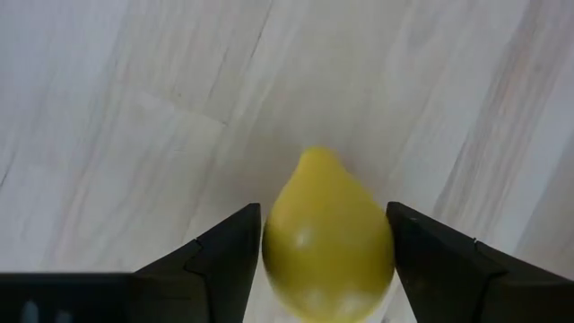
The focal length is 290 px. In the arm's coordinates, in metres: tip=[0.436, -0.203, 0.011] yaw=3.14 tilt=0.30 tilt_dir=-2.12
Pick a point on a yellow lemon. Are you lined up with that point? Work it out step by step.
Yellow lemon: at (327, 242)
Going straight down, the gripper lands at: (316, 215)
Offset right in the image: about -0.004 m
Offset up in the image: about 0.000 m
Image right, in the arm's axes = (cos(yaw), sin(yaw)) = (cos(3.14), sin(3.14)) = (-1.000, 0.002)
Image up, in the arm's axes = (-sin(yaw), cos(yaw)) = (-0.002, -1.000)
Move = offset right * image right + offset up * image up = -0.004 * (-1.000, 0.002) + 0.000 * (-0.002, -1.000) = (0.004, 0.000) m
New position = tip + move = (0.436, -0.203) + (0.004, 0.000) = (0.440, -0.203) m
Distance to move = sqrt(0.004^2 + 0.000^2) = 0.004 m
Lined up (within 0.02 m)? 0.004 < 0.02, so yes
